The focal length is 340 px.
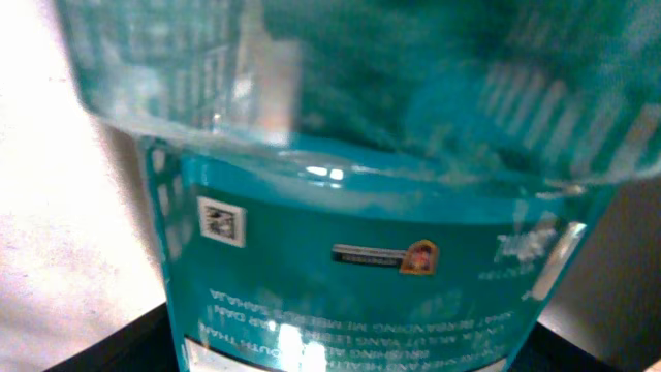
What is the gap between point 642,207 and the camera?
11.9 cm

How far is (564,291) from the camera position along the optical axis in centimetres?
13.7

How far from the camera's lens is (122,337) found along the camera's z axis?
0.221 ft

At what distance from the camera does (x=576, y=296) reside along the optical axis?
137mm

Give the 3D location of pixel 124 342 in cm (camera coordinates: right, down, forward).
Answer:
(-4.1, 3.1, 6.6)

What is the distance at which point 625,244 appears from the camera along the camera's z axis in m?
0.126

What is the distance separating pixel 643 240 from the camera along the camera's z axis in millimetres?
125

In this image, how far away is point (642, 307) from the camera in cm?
14.1

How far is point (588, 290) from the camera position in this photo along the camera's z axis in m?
0.136

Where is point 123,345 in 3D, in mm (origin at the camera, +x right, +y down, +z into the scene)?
(-41, 31, 65)

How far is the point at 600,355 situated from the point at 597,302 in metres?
0.037

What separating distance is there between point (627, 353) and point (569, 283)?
0.059 meters

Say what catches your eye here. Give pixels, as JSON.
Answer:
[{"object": "teal package", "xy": [360, 279]}]
